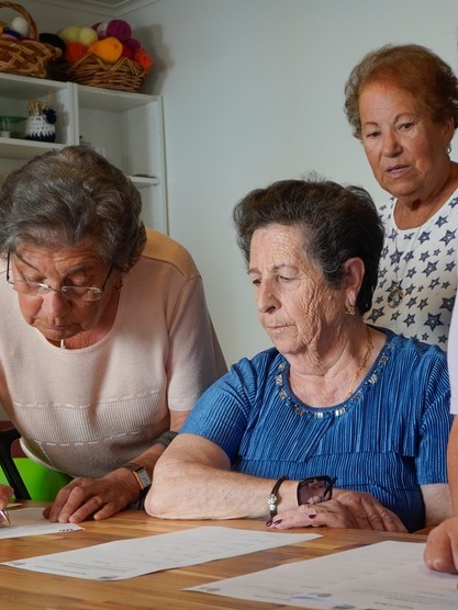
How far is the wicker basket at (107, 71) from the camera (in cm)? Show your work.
Endpoints: (67, 66), (146, 78)
Real span ≈ 38.0 cm
Span in the image = √((146 − 67)² + (78 − 66)²) = 80 px
Focal length ≈ 1100 px
Distance from the camera = focal length × real span / span in the image = 1100 × 38.0 / 80 = 522.5 cm
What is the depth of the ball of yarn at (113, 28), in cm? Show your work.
Endpoints: (93, 27), (132, 32)
Real span ≈ 18.6 cm
Span in the image = √((132 − 93)² + (32 − 27)²) = 39 px
Distance from the camera = focal length × real span / span in the image = 1100 × 18.6 / 39 = 524.6 cm
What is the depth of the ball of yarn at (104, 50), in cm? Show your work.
Endpoints: (88, 50), (124, 50)
Real span ≈ 16.4 cm
Span in the image = 124 − 88 = 36 px
Distance from the camera = focal length × real span / span in the image = 1100 × 16.4 / 36 = 501.1 cm
